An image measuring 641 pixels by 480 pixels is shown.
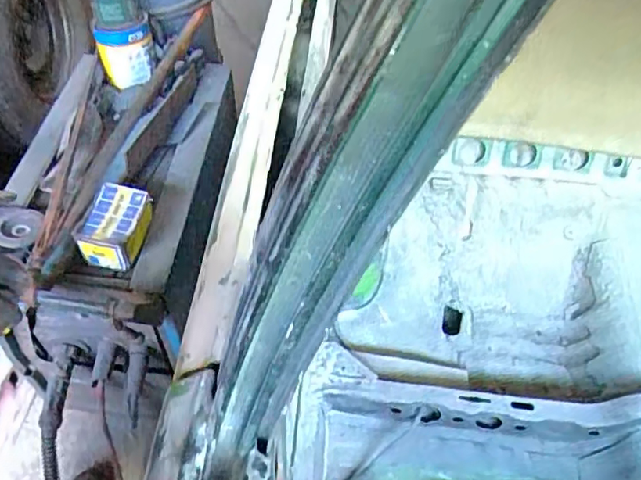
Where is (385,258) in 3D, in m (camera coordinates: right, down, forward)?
(0.136, 0.039, 1.225)

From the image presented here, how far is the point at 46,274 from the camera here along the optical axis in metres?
0.86

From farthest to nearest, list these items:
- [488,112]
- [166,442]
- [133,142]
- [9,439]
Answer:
1. [9,439]
2. [133,142]
3. [488,112]
4. [166,442]

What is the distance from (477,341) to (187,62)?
79.6 cm

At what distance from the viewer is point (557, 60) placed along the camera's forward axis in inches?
25.10

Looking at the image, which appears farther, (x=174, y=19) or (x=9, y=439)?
(x=9, y=439)

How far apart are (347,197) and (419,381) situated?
88.4cm

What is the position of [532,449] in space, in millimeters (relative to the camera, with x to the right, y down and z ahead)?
(381, 379, 1048)

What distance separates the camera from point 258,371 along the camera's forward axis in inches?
13.12

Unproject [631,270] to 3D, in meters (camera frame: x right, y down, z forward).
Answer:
(0.640, 0.065, 1.229)

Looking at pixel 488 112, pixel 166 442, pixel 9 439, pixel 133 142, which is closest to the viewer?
pixel 166 442

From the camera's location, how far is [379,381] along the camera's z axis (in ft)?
3.48

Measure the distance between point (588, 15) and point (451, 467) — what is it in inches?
31.00

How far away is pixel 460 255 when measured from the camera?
4.152ft

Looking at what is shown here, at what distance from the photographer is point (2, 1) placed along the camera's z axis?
2051 mm

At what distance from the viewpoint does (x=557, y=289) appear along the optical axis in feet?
4.06

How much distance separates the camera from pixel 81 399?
1.26m

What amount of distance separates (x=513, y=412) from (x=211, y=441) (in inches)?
31.78

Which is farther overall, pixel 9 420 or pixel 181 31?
pixel 9 420

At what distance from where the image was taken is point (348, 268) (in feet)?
0.94

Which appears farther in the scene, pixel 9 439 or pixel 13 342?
pixel 9 439

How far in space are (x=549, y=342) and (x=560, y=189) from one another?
12.60 inches

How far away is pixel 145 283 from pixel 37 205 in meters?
0.26
